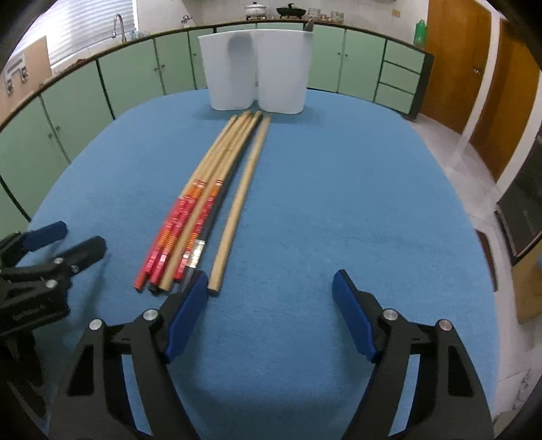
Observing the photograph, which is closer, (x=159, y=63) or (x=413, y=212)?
(x=413, y=212)

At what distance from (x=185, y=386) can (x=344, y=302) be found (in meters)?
0.10

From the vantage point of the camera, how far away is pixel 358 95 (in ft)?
5.20

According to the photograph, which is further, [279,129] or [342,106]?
[342,106]

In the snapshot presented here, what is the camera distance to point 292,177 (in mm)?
178

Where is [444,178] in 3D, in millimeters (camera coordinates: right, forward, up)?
(221, 193, 54)

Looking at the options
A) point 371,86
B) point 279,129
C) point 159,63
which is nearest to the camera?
point 279,129

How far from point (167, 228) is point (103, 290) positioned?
7.3 centimetres

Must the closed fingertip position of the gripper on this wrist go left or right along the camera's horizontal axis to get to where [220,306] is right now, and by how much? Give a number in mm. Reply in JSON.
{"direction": "left", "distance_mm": 31}

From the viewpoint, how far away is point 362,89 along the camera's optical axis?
1516mm

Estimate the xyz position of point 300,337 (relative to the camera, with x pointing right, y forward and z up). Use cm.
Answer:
(1.6, 10.0, -6.4)

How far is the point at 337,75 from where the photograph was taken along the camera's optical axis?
1.51 meters

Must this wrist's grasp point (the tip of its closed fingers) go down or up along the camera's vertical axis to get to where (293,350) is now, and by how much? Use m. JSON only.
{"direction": "down", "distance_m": 0.033}

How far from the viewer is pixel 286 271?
0.411 ft

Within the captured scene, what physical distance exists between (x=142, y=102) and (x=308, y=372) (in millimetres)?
1717

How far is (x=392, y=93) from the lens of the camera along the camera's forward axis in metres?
1.41

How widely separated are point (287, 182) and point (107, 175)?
214 mm

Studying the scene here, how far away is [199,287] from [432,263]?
16.6 centimetres

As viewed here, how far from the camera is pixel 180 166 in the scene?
0.19m

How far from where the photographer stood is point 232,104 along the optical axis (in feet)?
0.86

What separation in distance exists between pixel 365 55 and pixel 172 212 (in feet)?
6.64

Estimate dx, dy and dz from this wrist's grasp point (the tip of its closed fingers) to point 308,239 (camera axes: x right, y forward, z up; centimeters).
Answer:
(2.4, 1.1, 2.4)

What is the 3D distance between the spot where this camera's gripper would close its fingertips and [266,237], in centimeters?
2.8

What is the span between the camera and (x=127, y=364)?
0.08 meters

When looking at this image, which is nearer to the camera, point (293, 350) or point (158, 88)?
point (293, 350)

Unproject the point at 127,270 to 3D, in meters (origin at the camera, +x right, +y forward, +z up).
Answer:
(-0.104, 0.121, -0.036)

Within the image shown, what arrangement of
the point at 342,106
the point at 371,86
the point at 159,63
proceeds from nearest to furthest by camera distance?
the point at 342,106 < the point at 159,63 < the point at 371,86
